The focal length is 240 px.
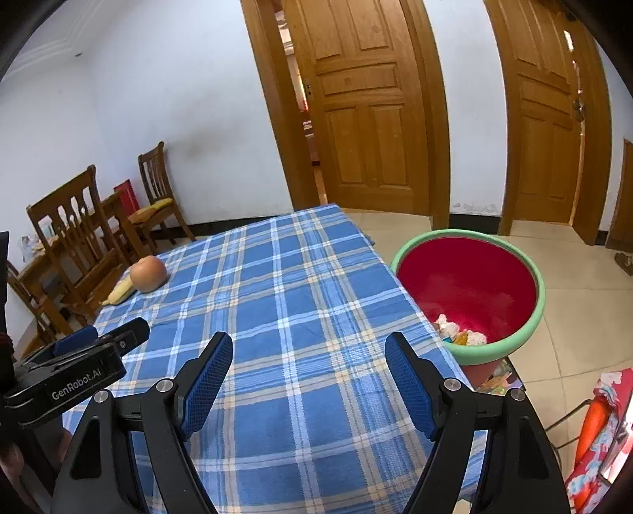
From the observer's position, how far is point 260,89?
110.2 cm

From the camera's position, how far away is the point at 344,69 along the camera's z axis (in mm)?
1133

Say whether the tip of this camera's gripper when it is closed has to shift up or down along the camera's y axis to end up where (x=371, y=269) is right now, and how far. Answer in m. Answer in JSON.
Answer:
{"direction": "up", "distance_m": 0.038}

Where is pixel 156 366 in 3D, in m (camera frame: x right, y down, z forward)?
(-0.198, 0.123, 0.251)

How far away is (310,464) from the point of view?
0.484ft

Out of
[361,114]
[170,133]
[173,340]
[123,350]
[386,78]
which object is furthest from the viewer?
[170,133]

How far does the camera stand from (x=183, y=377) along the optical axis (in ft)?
0.256

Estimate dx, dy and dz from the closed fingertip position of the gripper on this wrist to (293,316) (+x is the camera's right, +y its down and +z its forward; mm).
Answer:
(-22, 17, 155)

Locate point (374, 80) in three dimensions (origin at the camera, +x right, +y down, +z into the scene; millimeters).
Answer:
(379, -1140, 1102)

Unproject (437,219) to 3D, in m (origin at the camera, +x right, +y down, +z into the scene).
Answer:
(0.746, -0.303, 1.292)

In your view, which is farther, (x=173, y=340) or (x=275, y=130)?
(x=275, y=130)

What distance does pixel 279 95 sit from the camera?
111.0 centimetres

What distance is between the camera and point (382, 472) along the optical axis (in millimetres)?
131

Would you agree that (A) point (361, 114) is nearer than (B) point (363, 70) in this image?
No

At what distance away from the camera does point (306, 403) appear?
0.194 meters

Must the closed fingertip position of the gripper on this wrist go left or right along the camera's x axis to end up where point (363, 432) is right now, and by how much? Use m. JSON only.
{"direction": "right", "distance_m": 0.041}

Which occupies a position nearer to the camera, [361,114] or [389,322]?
[389,322]

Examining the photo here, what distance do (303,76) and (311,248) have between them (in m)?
1.545

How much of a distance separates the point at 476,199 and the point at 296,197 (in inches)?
43.76

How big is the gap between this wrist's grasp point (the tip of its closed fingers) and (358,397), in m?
0.103

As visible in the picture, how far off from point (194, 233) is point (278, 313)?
2027 mm

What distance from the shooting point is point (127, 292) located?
1.289 ft

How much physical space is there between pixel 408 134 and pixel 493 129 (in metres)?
0.534

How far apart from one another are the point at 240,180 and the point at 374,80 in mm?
1106

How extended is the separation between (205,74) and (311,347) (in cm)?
171.9

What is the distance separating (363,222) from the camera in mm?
1600

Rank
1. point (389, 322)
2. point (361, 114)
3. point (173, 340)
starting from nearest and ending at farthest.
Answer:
point (389, 322), point (173, 340), point (361, 114)
